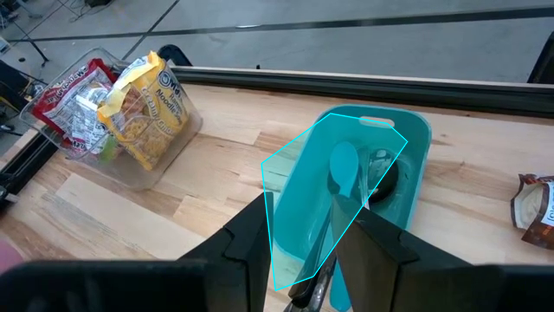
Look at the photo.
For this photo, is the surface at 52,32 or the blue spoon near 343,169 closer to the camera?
blue spoon near 343,169
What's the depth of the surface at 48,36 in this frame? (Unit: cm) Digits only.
417
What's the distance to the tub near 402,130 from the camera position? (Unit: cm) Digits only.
27
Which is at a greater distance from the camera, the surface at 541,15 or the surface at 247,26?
surface at 247,26
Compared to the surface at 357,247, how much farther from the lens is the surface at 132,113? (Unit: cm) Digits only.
25
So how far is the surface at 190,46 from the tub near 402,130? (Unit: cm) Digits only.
256
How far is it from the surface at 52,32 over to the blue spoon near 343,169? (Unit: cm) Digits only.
568
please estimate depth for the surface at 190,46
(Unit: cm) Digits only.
247
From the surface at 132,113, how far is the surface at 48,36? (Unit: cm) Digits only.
533
